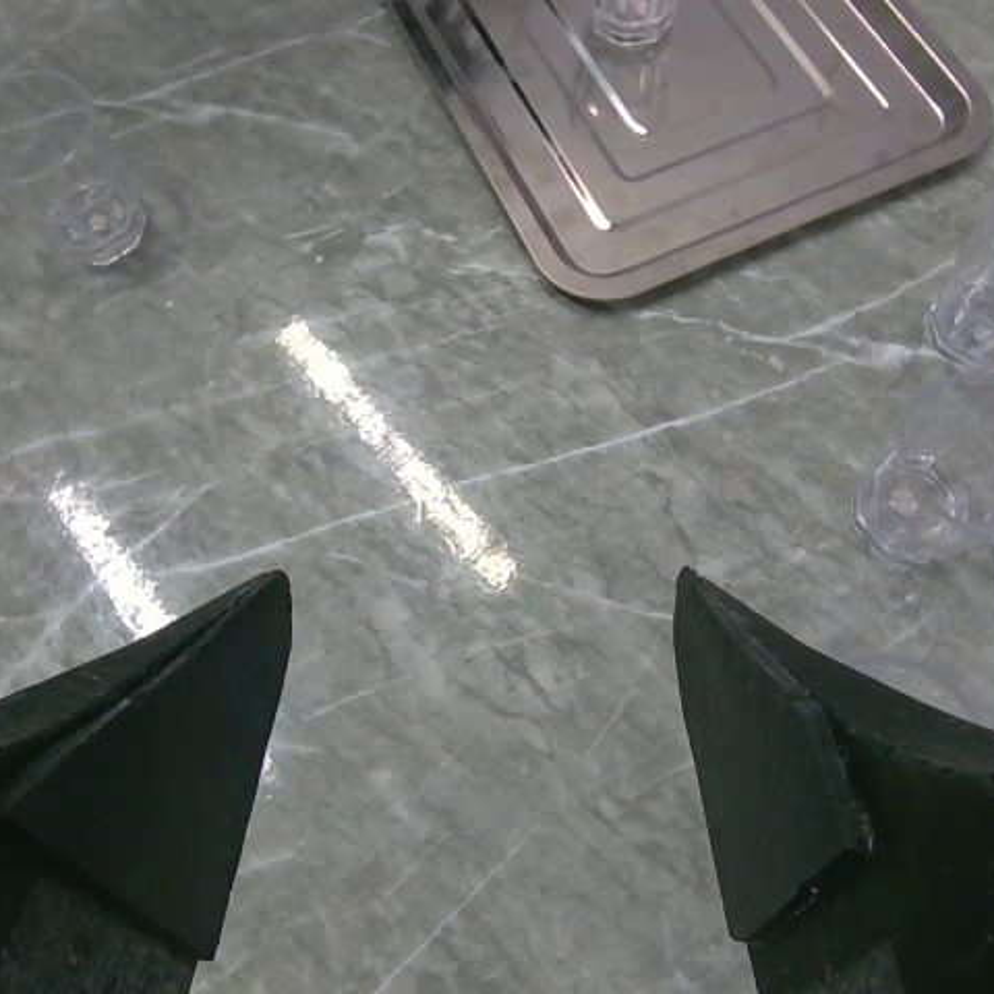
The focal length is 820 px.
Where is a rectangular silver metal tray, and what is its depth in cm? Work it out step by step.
Pixel: (649, 164)
Opposite edges: (473, 150), (974, 150)
Size in pixels = 974 - 473 = 501 px
Real size ≈ 25.8 cm
Distance = focal length × real size / size in pixels = 820 × 25.8 / 501 = 42.2 cm
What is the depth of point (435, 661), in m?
0.34
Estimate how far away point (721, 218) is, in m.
0.41
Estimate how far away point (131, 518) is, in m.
0.37
